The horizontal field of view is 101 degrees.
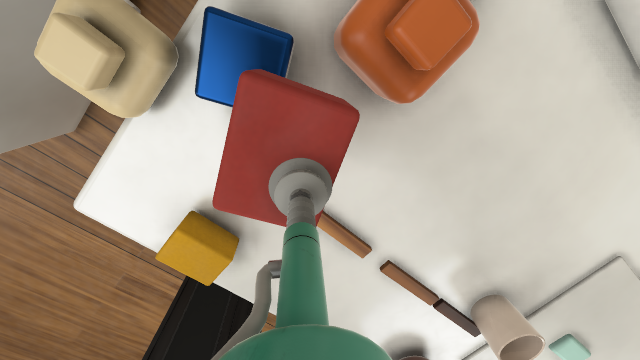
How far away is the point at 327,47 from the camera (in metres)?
0.297

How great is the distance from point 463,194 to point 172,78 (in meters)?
0.410

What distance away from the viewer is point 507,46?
12.24 inches

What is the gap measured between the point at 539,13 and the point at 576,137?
7.05 inches

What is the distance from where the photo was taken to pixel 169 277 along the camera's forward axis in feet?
4.910

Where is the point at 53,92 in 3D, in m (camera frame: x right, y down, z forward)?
(-0.873, -0.287, 0.870)

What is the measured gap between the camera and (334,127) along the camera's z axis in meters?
0.172

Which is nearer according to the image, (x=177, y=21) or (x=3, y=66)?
(x=3, y=66)

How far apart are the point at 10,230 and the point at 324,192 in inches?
75.56

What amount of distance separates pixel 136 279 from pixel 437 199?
1709mm

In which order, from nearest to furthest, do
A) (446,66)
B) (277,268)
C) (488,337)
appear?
(277,268), (446,66), (488,337)

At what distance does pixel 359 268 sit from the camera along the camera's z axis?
1.414 feet

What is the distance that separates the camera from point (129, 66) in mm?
247

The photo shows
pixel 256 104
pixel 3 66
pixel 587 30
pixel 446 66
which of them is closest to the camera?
pixel 256 104

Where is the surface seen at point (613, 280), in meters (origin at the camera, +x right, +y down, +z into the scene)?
(0.524, 0.179, 0.474)

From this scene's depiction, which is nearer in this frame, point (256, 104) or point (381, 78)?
point (256, 104)

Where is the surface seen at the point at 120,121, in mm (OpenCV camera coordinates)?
(-858, -252, 1141)

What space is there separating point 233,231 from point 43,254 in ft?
5.485

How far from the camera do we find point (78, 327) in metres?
1.597

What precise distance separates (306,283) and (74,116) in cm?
140.3

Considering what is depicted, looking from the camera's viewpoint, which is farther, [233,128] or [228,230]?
[228,230]

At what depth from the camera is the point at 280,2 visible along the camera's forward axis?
0.277m

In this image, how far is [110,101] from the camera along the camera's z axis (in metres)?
0.258
